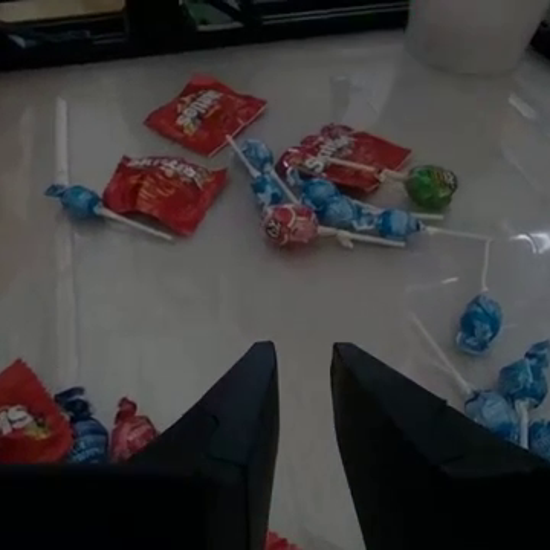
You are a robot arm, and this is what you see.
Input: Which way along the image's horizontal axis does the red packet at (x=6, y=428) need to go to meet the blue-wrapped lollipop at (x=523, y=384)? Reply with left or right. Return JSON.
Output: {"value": "right"}
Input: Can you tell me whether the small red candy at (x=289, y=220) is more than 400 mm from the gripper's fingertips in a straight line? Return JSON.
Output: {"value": false}
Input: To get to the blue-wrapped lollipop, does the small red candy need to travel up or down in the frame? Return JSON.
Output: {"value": "down"}
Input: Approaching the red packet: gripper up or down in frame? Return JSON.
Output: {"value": "down"}
